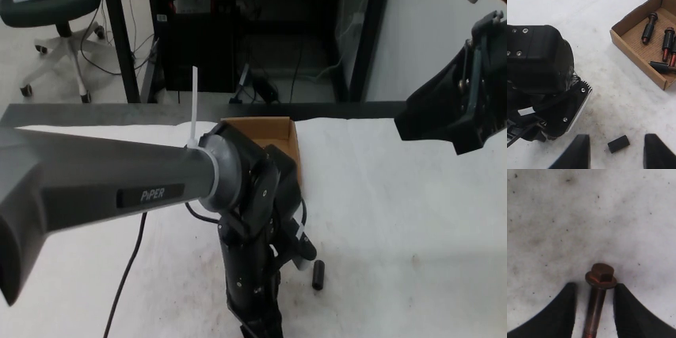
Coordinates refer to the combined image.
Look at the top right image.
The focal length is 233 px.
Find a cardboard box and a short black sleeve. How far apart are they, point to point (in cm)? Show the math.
Cardboard box: pixel (633, 41), depth: about 48.0 cm
Short black sleeve: pixel (619, 144), depth: about 38.5 cm
Difference across the image: about 19.0 cm
Depth difference = 48.0 - 38.5 = 9.5 cm
Total distance = sqrt(difference across the image^2 + depth difference^2) = sqrt(19.0^2 + 9.5^2) = 21.2 cm
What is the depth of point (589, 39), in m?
0.489
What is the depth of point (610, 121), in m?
0.414
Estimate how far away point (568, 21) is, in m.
0.511
